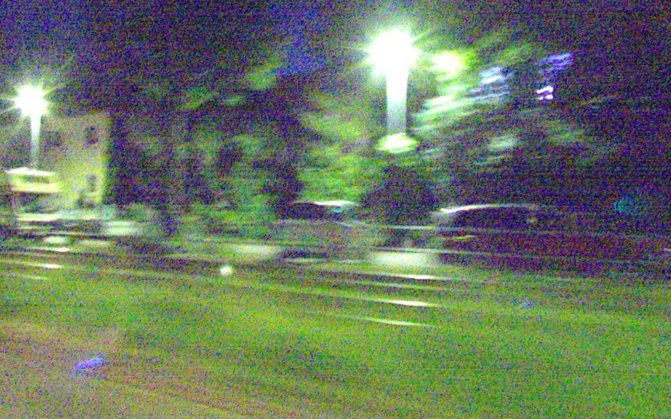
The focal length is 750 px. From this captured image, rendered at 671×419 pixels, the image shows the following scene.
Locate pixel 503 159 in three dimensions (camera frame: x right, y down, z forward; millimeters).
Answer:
(4472, -1348, 21005)

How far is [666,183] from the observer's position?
66.0ft

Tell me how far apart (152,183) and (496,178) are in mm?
15931

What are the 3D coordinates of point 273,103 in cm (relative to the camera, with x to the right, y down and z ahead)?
(-349, -571, 4134)

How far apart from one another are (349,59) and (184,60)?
8.24m

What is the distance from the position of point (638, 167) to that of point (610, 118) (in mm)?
1380

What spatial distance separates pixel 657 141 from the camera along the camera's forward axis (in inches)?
770

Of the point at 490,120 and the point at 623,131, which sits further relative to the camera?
the point at 490,120

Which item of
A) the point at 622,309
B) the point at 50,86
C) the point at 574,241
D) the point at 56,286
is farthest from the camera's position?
the point at 50,86

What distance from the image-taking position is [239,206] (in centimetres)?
2849

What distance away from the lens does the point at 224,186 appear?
28.4 meters

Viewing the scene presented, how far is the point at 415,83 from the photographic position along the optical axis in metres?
30.8

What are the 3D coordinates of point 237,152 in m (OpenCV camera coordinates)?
(-3.66, -2.07, 27.56)

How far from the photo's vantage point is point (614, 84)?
1989 centimetres

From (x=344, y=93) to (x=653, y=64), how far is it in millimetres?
10541

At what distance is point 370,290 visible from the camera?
11695mm

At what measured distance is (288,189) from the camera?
3160 centimetres

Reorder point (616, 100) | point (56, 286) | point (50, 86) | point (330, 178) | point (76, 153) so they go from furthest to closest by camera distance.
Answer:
1. point (50, 86)
2. point (76, 153)
3. point (330, 178)
4. point (616, 100)
5. point (56, 286)

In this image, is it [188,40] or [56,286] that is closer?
[56,286]

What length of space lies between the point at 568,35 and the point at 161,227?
506 inches

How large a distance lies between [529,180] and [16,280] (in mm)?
14920

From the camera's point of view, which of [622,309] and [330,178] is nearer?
[622,309]

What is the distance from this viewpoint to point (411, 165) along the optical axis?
23.5 m
